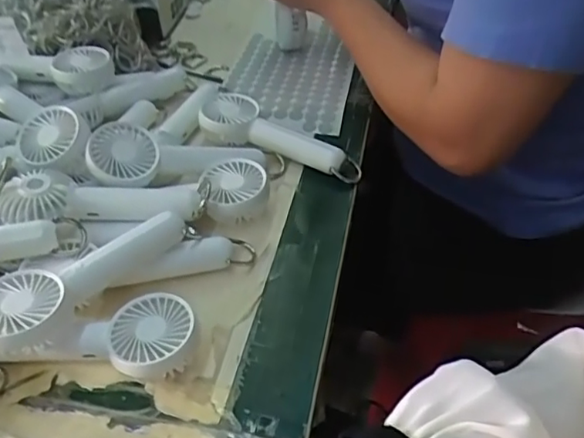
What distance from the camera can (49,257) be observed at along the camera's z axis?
15.78 inches

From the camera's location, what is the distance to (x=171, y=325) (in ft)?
1.19

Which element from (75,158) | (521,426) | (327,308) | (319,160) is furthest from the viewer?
(319,160)

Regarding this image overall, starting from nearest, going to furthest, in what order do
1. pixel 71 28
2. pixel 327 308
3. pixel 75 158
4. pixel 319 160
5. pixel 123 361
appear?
pixel 123 361
pixel 327 308
pixel 75 158
pixel 319 160
pixel 71 28

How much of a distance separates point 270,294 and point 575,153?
33.4 centimetres

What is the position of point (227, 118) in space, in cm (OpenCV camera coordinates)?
(-5.9, -9.3, 52.7)

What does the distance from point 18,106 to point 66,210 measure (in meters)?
0.16

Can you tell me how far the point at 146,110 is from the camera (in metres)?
0.56

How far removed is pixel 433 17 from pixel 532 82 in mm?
145

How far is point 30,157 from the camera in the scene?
1.492 ft

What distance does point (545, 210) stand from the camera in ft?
1.95

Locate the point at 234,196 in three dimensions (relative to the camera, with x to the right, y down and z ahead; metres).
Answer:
(-0.045, -0.018, 0.452)

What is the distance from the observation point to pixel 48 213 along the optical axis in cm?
41.4

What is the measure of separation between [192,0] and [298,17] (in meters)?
0.19

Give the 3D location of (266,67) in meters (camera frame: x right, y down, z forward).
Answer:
(-0.029, -0.170, 0.638)

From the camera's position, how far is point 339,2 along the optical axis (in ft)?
1.81

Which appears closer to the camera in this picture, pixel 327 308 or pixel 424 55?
pixel 327 308

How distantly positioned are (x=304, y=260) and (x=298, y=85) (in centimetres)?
24.3

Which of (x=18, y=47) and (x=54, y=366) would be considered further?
(x=18, y=47)

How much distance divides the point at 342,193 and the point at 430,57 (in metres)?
0.15

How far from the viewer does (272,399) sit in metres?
0.36

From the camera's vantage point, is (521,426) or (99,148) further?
(99,148)

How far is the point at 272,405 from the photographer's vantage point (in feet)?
1.17
